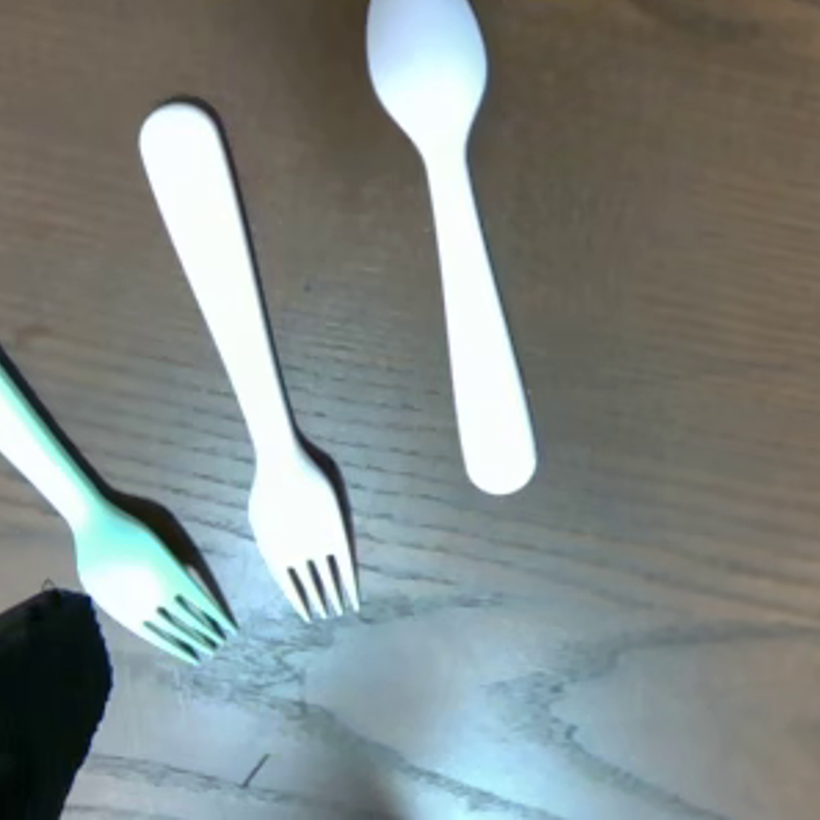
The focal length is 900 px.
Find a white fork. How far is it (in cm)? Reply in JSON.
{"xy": [296, 514], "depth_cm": 27.1}
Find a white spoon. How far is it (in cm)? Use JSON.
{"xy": [426, 42], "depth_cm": 25.7}
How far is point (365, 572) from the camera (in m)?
0.28
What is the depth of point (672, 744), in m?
0.30
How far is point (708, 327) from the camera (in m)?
0.28
